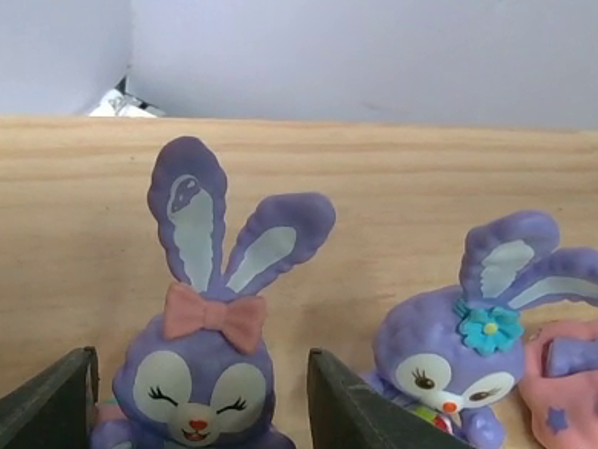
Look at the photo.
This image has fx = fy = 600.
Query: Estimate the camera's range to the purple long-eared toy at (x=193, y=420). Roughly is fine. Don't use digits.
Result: One hundred eighteen millimetres.
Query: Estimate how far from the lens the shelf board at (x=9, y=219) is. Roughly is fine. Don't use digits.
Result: One hundred ninety-seven millimetres.
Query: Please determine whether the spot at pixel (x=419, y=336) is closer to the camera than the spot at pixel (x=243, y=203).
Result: Yes.
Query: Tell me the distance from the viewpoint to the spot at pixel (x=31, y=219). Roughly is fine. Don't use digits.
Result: Two hundred millimetres.
